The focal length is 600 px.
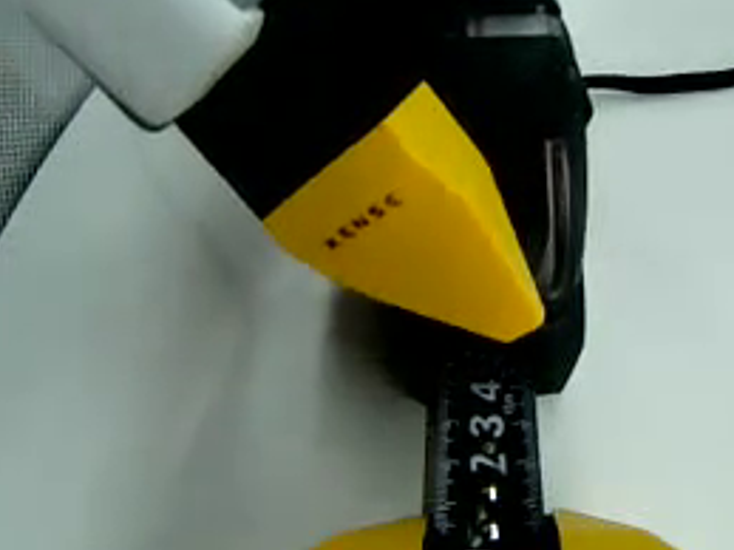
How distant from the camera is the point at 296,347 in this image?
0.171 m

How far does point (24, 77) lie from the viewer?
0.931ft

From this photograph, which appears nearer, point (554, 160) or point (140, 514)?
point (554, 160)

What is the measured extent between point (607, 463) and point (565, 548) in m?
0.045

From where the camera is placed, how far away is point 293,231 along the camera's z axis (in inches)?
3.66

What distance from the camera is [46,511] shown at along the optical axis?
15.2cm

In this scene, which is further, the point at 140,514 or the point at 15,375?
the point at 15,375

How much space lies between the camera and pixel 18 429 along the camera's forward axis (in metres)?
0.172

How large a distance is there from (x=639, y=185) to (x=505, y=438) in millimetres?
107

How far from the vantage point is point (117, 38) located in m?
0.069

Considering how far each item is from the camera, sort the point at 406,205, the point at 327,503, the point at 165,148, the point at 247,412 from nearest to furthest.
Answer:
the point at 406,205
the point at 327,503
the point at 247,412
the point at 165,148

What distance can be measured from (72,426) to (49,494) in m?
0.023

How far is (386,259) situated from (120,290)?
140 mm

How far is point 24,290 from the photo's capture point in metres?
0.213

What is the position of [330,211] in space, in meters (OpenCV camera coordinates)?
(-0.006, -0.010, 0.090)

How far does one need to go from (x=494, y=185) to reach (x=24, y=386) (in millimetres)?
174

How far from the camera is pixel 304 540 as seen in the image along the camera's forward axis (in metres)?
0.135

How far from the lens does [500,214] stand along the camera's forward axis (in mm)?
100

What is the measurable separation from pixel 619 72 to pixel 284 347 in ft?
0.565

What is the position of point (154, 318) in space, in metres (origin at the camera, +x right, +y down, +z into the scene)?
(-0.071, 0.015, 0.189)

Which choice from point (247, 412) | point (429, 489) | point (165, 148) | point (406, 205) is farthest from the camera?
point (165, 148)

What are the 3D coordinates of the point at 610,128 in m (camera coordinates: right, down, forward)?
(0.088, -0.053, 0.201)
